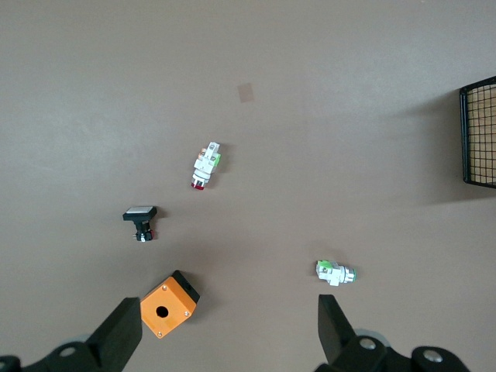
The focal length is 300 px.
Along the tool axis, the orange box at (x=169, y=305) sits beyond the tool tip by 12.7 inches.
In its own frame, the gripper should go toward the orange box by 4.9 inches left and 6.3 inches down.
